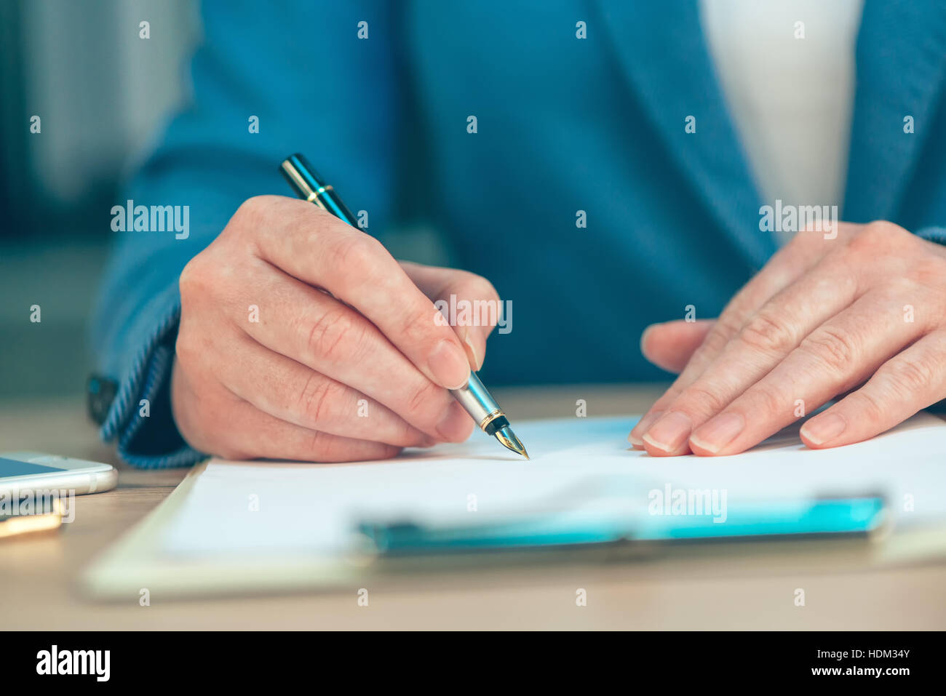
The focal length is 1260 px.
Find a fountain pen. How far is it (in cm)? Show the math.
Location: (472, 387)
Edge pixels: (287, 157), (526, 457)
Apparent size = sqrt((526 - 287)^2 + (457 - 157)^2) = 384 px
True size ≈ 12.8 cm
Depth = focal length * true size / apparent size = 1260 * 12.8 / 384 = 42.0 cm
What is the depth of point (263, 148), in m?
0.58
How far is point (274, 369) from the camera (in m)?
0.43
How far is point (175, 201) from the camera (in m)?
0.55
